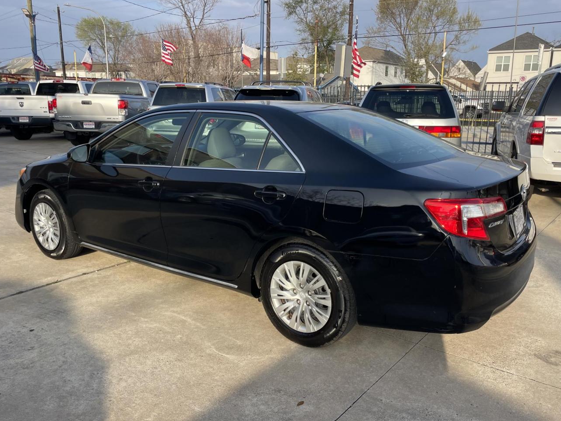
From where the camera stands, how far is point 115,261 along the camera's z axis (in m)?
5.23

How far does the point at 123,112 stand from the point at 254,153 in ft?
35.2

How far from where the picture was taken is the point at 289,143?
3462 millimetres

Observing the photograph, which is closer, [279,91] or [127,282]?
[127,282]

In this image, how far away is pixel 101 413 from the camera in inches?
109

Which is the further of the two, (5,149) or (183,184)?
(5,149)

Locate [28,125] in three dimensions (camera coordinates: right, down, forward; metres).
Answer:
(-7.98, -2.67, 16.18)

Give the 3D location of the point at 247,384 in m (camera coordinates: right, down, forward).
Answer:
(-0.20, 1.04, 3.03)

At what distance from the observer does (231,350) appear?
3.44 m

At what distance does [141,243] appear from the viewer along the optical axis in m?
4.26

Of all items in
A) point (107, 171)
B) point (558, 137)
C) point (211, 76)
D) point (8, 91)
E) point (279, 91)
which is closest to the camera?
point (107, 171)

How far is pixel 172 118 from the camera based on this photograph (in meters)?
4.17

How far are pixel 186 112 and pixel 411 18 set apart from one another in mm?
43579

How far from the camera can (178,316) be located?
12.9 feet

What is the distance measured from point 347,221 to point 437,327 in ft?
2.69

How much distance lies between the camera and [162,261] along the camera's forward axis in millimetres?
4155

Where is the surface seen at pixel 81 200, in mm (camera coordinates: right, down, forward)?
(-1809, -93, 4640)

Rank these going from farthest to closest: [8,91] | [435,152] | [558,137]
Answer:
1. [8,91]
2. [558,137]
3. [435,152]

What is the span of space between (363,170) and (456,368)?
138cm

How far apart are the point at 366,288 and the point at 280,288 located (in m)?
0.66

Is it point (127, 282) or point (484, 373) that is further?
point (127, 282)

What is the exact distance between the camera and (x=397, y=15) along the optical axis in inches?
1710

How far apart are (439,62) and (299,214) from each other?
48.7 m
